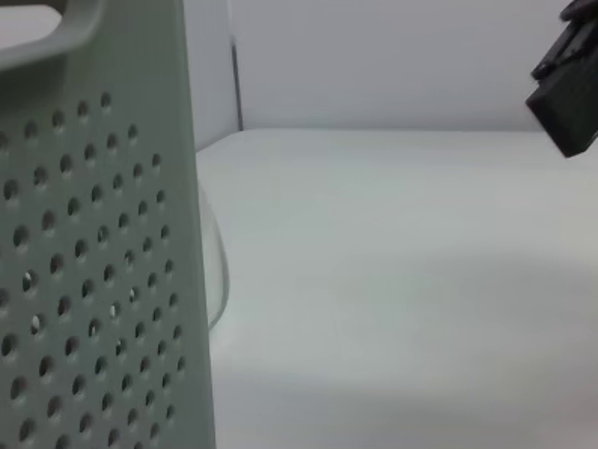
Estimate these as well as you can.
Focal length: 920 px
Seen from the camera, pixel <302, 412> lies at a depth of 34.6cm.
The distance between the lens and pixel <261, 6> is 78.0cm.
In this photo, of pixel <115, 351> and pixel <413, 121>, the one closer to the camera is pixel <115, 351>.
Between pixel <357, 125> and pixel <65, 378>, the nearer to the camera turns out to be pixel <65, 378>.
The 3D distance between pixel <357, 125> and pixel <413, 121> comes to 4.7cm.
